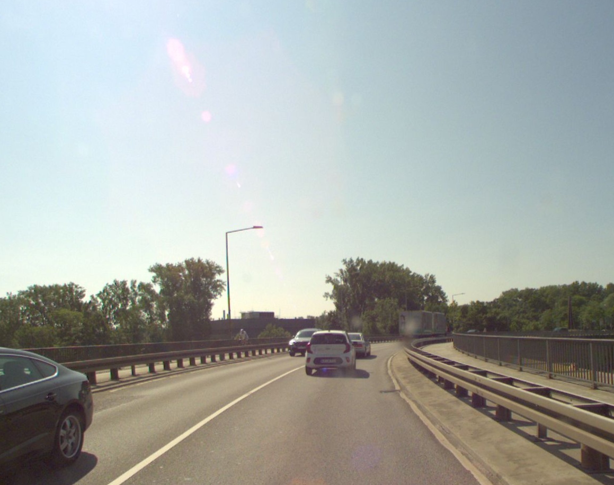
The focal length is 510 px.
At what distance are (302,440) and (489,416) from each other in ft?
9.41

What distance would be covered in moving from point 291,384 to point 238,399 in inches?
121

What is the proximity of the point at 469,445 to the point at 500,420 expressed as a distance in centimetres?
140

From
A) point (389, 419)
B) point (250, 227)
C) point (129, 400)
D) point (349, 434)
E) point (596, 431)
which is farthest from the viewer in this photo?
point (250, 227)

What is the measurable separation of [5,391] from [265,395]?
7108 mm

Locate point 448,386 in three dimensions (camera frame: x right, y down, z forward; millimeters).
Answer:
(3139, 3097, 11035)

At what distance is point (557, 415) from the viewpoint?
4768 mm

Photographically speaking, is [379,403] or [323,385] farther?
[323,385]

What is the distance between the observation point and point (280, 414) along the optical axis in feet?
27.5

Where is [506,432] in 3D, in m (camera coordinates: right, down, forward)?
(2.52, 2.33, 6.22)

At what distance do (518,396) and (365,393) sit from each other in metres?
5.80

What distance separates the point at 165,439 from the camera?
21.5 ft

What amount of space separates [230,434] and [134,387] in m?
7.00

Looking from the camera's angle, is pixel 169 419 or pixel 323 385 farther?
pixel 323 385

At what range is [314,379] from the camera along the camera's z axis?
1477cm

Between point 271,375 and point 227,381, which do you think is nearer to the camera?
point 227,381

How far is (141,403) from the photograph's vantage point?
33.0 feet

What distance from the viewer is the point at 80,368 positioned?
622 centimetres

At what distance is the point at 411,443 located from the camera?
6.25m

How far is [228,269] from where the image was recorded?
35.9m

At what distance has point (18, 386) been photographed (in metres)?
4.60

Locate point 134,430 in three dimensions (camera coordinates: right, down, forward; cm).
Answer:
(-253, 268, 719)

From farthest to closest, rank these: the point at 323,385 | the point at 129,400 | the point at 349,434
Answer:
the point at 323,385, the point at 129,400, the point at 349,434
